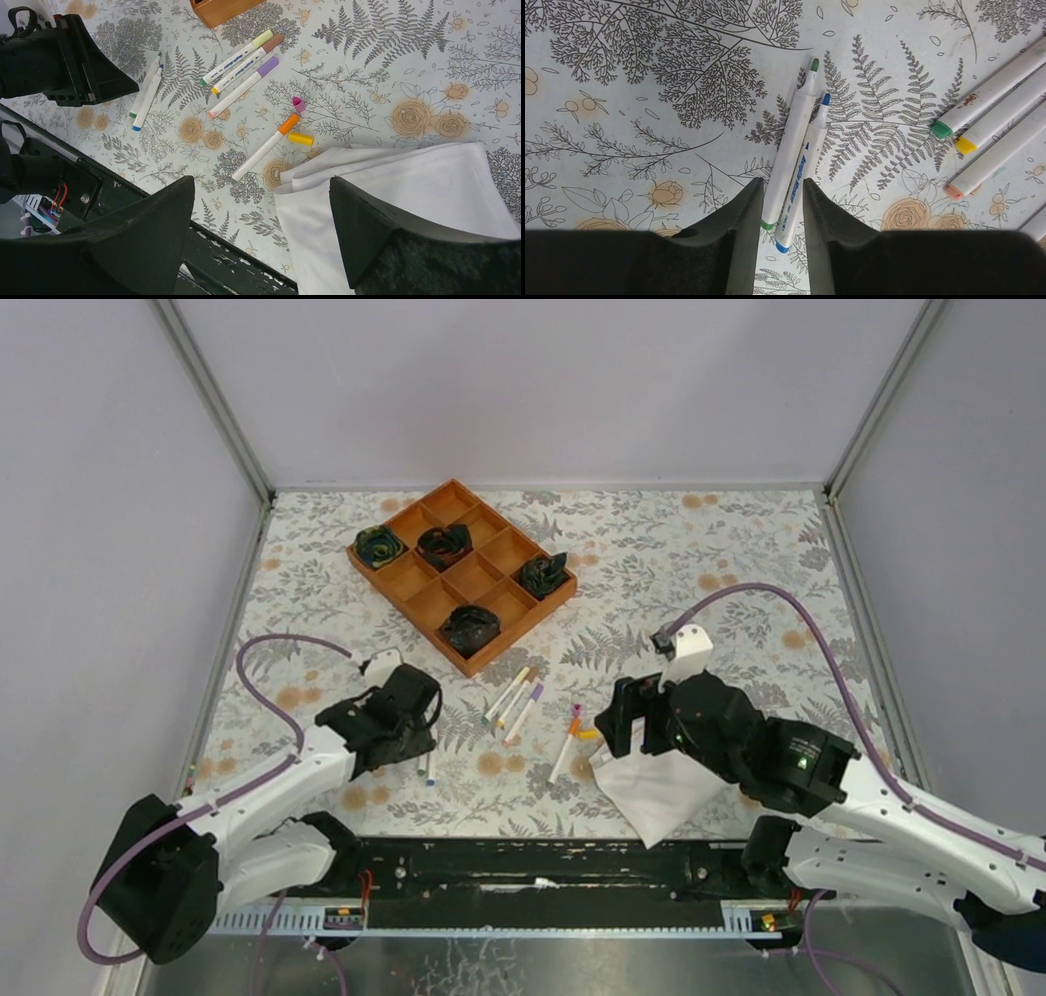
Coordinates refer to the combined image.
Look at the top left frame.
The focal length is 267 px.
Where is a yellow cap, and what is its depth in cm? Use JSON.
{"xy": [300, 138], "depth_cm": 33.3}
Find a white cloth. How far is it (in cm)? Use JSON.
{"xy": [399, 191], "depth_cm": 27.5}
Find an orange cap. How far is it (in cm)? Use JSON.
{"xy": [287, 125], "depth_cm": 34.0}
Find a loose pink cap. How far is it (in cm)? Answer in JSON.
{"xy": [299, 103], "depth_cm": 32.1}
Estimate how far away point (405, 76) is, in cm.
31.5
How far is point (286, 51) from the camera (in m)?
0.363
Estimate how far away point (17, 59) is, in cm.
25.7
